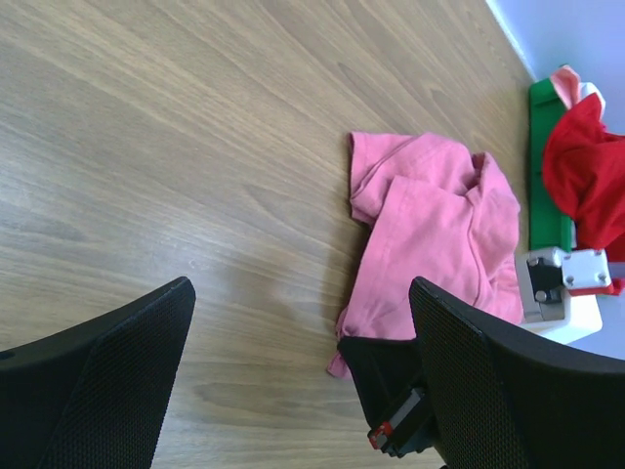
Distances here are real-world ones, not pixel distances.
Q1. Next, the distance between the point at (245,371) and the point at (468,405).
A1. about 0.191 meters

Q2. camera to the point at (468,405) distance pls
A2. about 0.094 meters

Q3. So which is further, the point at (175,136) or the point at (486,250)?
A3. the point at (486,250)

